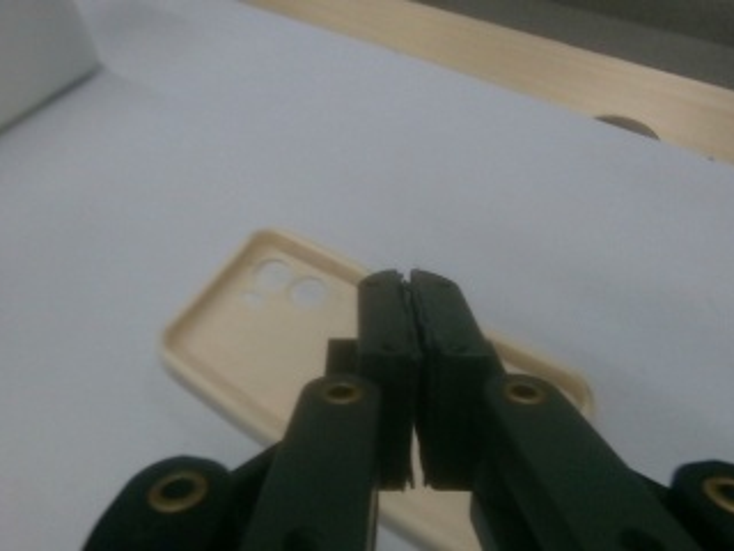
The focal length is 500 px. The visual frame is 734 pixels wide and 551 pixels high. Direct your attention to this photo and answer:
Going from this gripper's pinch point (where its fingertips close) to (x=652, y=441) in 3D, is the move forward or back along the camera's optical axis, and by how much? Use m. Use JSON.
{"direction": "forward", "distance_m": 0.069}

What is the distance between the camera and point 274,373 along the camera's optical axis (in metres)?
0.207

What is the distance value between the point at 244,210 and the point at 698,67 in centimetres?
155.0

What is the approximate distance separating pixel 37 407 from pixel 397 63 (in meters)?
0.284

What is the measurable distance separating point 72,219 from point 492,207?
0.743 ft

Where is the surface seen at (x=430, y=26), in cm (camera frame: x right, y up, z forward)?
(5.0, 19.6, 39.3)

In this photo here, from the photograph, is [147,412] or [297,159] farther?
[297,159]

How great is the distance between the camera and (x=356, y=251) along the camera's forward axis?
0.243m

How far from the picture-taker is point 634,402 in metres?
0.190

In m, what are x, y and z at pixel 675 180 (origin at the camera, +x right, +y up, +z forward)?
(0.156, 0.048, 0.253)

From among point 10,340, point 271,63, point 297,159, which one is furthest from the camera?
point 271,63

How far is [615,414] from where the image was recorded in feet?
0.619

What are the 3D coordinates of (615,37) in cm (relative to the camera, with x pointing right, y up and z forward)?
(73.0, 69.7, 147.0)

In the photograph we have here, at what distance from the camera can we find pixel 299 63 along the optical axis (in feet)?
1.117

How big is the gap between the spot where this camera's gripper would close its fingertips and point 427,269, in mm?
124

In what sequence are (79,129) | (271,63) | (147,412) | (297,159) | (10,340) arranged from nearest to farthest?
(147,412)
(10,340)
(297,159)
(79,129)
(271,63)

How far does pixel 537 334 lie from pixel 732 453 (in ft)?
0.252

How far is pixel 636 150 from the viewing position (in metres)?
0.268

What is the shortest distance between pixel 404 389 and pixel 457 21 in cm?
39.1

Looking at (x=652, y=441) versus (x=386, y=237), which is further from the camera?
(x=386, y=237)

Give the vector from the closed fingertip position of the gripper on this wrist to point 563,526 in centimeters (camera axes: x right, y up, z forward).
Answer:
(1.2, -1.5, -6.5)

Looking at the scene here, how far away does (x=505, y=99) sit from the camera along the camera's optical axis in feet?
0.988

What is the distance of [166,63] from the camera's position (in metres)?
0.353

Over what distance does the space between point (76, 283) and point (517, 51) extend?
1.074ft

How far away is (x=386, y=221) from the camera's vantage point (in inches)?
9.94

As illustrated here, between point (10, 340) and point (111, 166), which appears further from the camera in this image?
point (111, 166)

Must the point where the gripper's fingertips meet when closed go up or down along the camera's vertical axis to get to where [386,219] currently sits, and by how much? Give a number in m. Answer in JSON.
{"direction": "up", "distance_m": 0.037}
